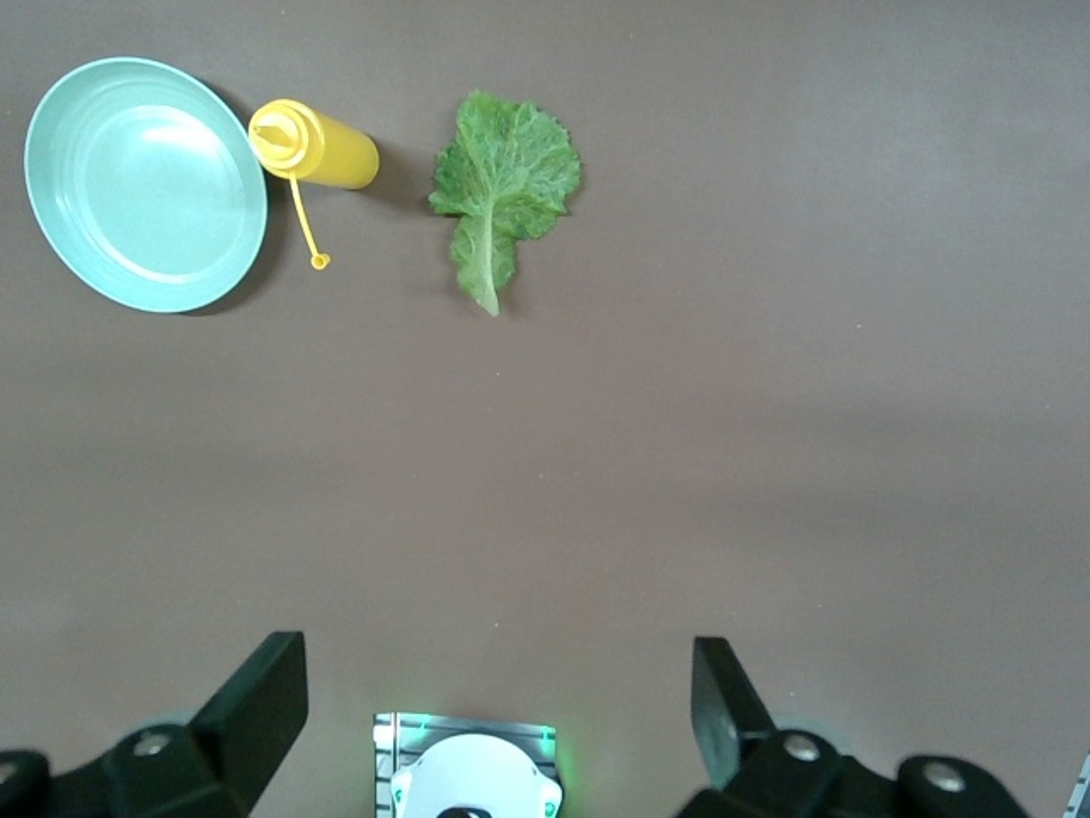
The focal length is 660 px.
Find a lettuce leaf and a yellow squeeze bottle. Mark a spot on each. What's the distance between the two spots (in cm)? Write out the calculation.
Lettuce leaf: pixel (508, 171), depth ≈ 53.4 cm
Yellow squeeze bottle: pixel (300, 144), depth ≈ 40.9 cm
Gap across the image ≈ 12.5 cm
Depth gap = 53.4 - 40.9 = 12.5 cm
Straight-line distance = √(gap across the image² + depth gap²) = √(12.5² + 12.5²) = 17.7 cm
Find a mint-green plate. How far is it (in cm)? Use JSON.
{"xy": [145, 183], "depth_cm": 55.6}
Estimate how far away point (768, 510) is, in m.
0.633
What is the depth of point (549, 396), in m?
0.607
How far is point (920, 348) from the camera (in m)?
0.585
